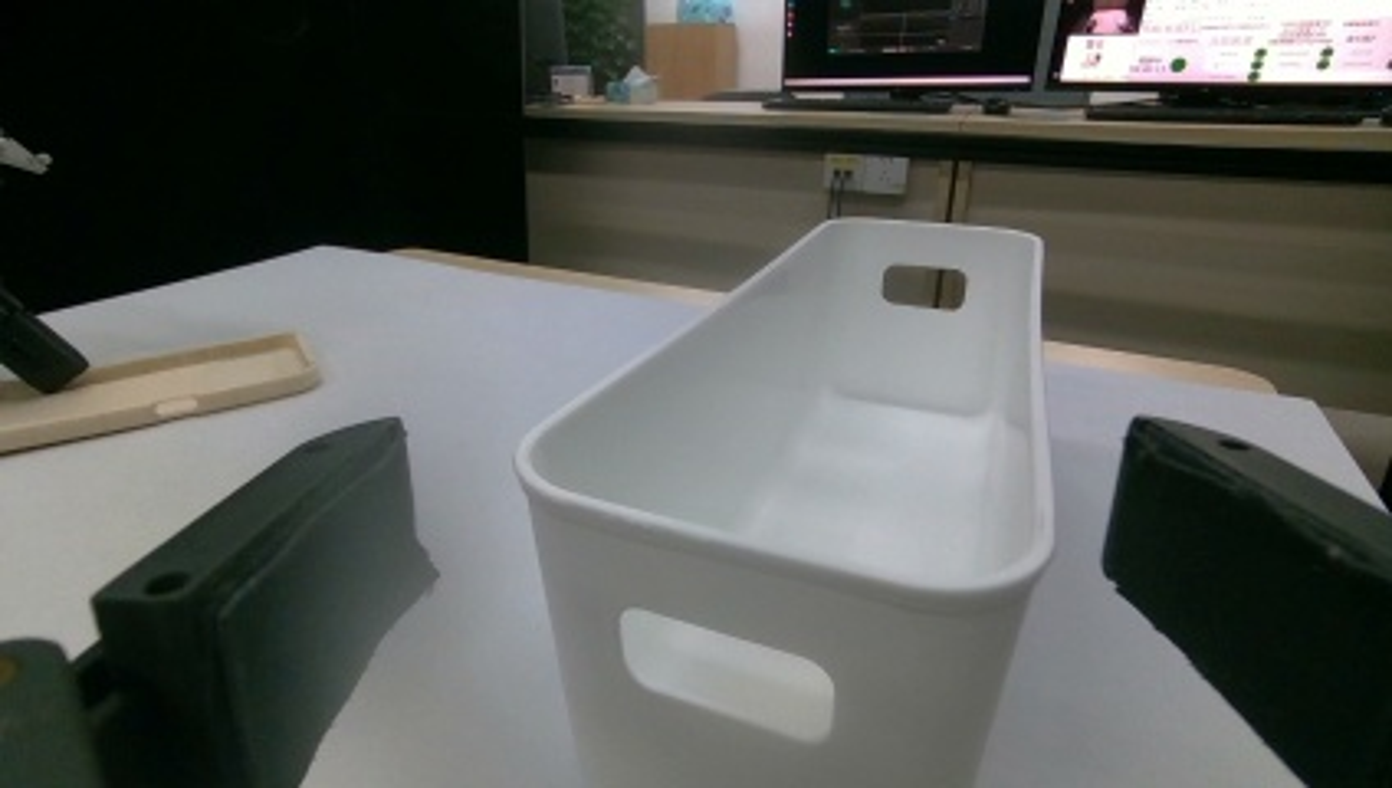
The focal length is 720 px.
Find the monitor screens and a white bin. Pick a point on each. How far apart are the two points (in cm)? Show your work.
Monitor screens: at (1052, 34), depth ≈ 154.2 cm
White bin: at (822, 494), depth ≈ 30.0 cm
Offset across the image ≈ 109.7 cm
Depth offset = 154.2 - 30.0 = 124.2 cm
Total distance = √(offset across the image² + depth offset²) = √(109.7² + 124.2²) = 165.7 cm
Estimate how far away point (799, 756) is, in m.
0.131
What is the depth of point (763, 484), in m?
0.298
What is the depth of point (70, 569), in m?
0.259
